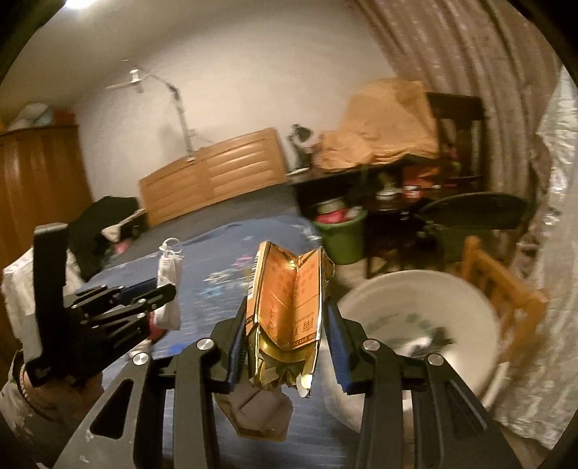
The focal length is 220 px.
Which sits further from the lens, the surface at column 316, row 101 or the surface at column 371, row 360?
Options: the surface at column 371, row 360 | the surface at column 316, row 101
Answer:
the surface at column 316, row 101
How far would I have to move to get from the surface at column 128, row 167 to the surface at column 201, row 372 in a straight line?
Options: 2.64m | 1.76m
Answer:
2.64m
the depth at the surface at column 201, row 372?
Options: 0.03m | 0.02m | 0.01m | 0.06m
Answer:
0.06m
